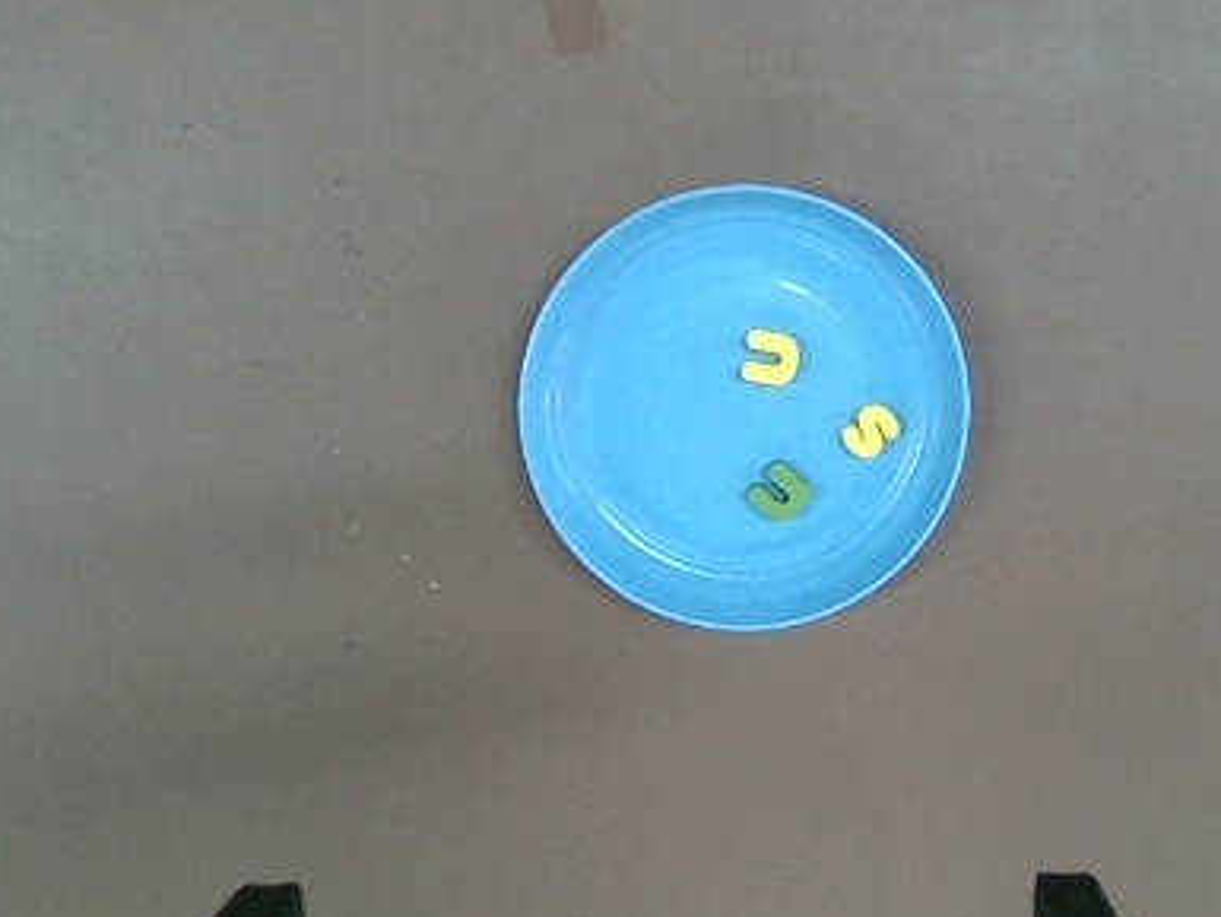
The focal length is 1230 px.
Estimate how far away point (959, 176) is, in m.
0.549
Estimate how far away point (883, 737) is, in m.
0.595
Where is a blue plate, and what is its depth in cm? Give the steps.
Pixel: (651, 442)
Edges: (587, 249), (903, 566)
Size in pixels = √((903 − 587)² + (566 − 249)²) = 448 px
Real size ≈ 19.9 cm
Distance from the camera = focal length × real size ÷ size in pixels = 1230 × 19.9 ÷ 448 = 54.6 cm
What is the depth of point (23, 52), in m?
0.529
